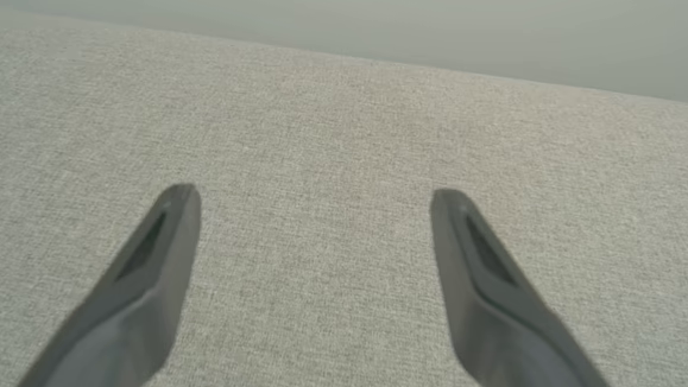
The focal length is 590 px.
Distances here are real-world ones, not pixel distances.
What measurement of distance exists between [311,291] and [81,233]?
4.44 inches

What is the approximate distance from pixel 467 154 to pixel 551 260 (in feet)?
0.281

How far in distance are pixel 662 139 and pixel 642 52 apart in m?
0.249

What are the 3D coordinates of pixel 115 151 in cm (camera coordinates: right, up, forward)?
(-12.7, 2.3, 31.3)

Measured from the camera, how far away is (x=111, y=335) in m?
0.075

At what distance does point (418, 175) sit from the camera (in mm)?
333

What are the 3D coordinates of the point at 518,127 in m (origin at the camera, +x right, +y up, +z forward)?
(0.114, 0.043, 0.389)

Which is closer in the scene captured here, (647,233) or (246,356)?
(246,356)

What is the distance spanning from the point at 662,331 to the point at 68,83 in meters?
0.357

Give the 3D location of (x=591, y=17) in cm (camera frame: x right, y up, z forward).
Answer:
(24.6, 17.7, 58.9)

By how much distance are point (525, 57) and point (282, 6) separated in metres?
0.270

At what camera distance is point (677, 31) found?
58.6 centimetres

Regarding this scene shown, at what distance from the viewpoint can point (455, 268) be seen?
0.308ft

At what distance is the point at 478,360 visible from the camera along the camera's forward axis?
3.39 inches

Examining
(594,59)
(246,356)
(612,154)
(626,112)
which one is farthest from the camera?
(594,59)

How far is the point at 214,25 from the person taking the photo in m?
0.663

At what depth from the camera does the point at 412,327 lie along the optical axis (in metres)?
0.255

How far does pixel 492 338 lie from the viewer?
8.3 centimetres

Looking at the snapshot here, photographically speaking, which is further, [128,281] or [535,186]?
[535,186]

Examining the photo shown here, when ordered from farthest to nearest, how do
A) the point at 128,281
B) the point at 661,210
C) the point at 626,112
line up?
the point at 626,112, the point at 661,210, the point at 128,281

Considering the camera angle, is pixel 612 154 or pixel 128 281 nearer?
pixel 128 281

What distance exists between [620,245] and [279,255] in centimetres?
17.5

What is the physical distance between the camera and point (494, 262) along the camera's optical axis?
0.091 metres
